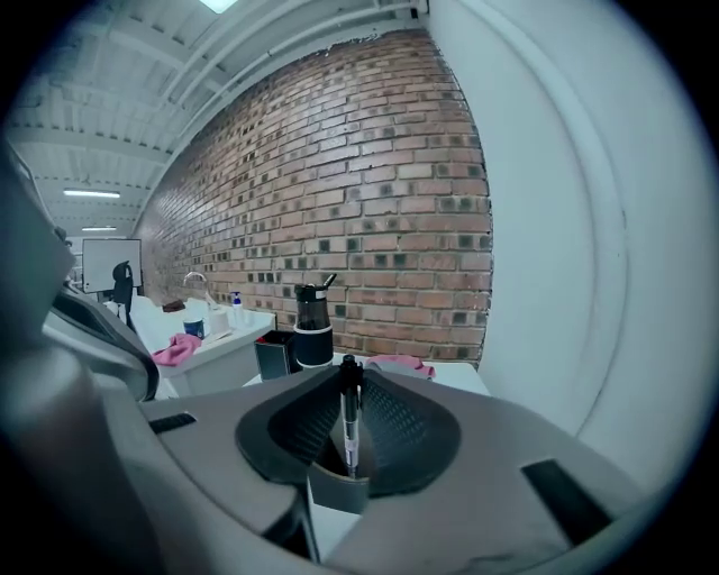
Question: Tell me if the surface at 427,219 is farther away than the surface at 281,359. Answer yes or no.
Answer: yes

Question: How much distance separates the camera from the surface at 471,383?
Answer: around 14.0 inches

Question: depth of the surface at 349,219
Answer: around 22.9 inches

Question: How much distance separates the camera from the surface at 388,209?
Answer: around 21.2 inches

